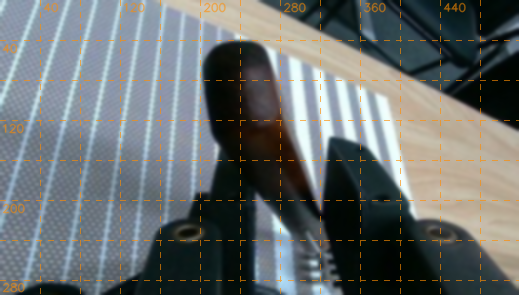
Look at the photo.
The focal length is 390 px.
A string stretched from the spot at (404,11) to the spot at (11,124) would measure forty inches.
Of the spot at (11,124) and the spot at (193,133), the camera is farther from the spot at (193,133).
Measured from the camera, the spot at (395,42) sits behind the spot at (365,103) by fifty-six inches.
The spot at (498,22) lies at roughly eighty-four inches from the camera.
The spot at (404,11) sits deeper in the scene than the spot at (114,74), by thirty-one inches.
